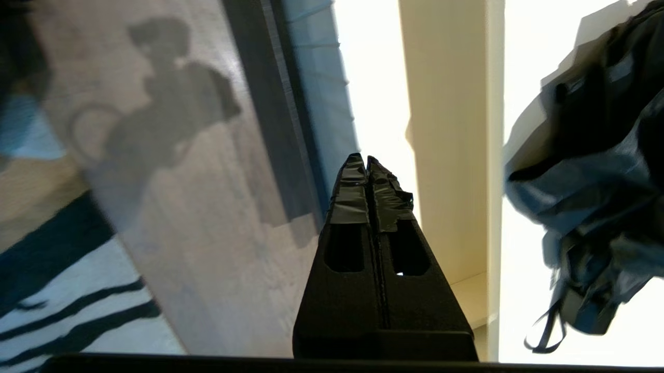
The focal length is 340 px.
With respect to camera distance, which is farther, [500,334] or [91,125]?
[91,125]

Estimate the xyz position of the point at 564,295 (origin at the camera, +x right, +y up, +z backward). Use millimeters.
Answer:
(216, -100, -310)

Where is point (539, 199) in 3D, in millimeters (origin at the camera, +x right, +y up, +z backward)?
(146, -8, -235)

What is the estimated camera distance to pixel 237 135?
0.599 m

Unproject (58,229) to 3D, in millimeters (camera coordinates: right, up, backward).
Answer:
(-471, -71, -564)

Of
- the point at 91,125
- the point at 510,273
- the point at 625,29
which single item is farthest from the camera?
the point at 91,125

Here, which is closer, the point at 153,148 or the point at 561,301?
the point at 561,301

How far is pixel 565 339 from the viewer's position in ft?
1.171

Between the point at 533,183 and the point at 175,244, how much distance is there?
0.610 m

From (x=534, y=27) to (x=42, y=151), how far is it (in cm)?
66.5

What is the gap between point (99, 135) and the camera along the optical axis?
21.15 inches

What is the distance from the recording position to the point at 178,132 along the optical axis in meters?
0.571

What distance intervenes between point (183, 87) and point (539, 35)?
1.681 ft

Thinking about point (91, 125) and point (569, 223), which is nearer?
point (569, 223)

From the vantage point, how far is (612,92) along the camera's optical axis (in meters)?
0.199

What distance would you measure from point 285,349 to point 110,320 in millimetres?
380

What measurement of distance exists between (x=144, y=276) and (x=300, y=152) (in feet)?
1.259

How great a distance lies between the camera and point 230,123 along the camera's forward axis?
23.18 inches

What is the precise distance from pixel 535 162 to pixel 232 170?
503 millimetres

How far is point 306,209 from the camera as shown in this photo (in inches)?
27.07

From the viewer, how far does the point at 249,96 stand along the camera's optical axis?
1.907 feet

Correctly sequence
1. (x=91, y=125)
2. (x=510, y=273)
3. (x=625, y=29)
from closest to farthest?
(x=625, y=29)
(x=510, y=273)
(x=91, y=125)

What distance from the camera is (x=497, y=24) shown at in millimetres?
207
